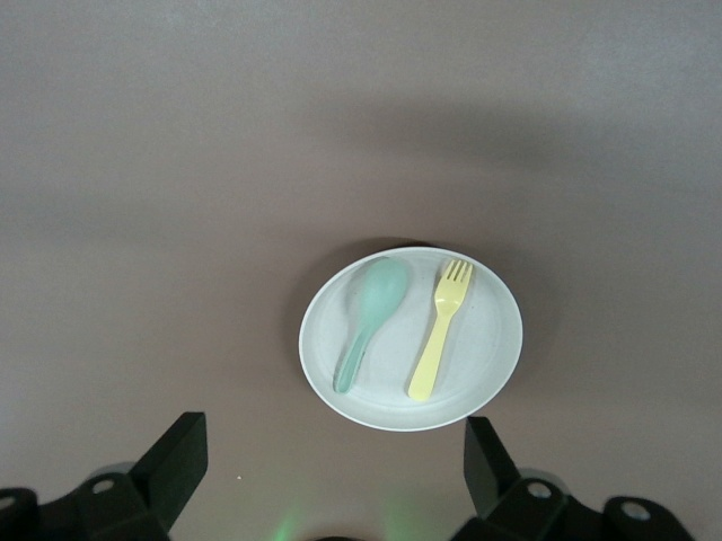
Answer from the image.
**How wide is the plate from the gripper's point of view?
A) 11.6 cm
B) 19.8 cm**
B) 19.8 cm

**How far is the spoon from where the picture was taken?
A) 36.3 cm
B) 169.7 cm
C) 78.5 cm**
A) 36.3 cm

